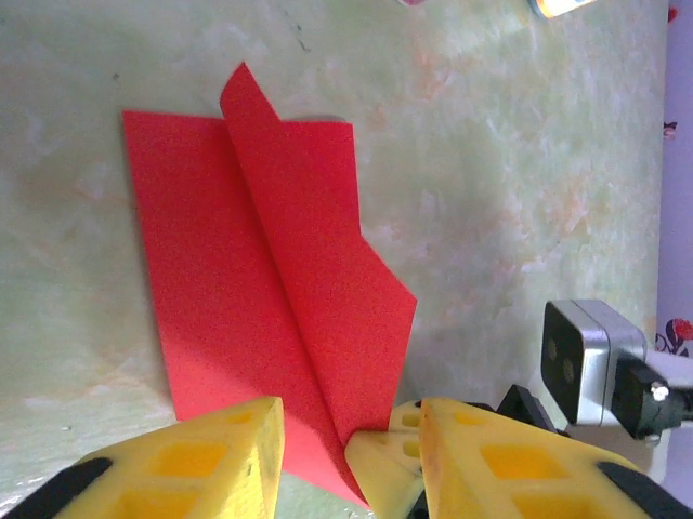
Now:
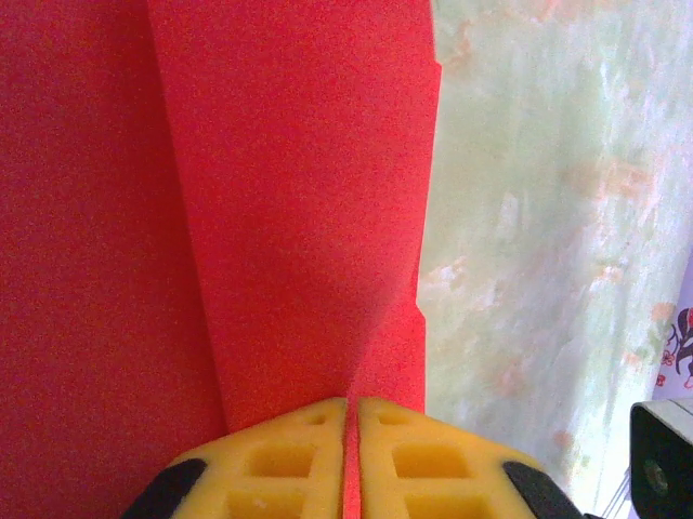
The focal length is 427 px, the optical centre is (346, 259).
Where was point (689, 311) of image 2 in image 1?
[673, 320]
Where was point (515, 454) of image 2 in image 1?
on the gripper
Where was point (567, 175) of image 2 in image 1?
[474, 184]
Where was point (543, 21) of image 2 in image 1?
[430, 100]
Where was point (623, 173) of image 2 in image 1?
[532, 187]
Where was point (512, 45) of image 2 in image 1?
[411, 113]
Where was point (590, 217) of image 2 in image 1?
[505, 215]
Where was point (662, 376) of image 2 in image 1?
hidden
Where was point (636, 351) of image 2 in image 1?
hidden
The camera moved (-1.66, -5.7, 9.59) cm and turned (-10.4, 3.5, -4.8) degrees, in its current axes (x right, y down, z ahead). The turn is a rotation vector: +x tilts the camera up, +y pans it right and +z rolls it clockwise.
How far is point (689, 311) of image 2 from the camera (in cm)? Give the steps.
In image 1: (673, 320)
Lens distortion: small
With the camera's turn undone = (673, 320) rotated by (10.4, -3.5, 4.8) degrees = (627, 266)
Disparity in x = 627 − 689 = -62 px
Pixels from centre = 627 − 346 = 281 px
Depth = (focal length × move right − pixels from centre × move ahead) ÷ disparity = (427 × (-1.66) − 281 × 9.59) ÷ (-62) = (-708.82 − 2694.79) ÷ (-62) = -3403.61 ÷ (-62) = 54.9 cm
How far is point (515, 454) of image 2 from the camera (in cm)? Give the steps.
In image 1: it moves with the camera, so can't triangulate
Estimated depth ≈ 6.7 cm
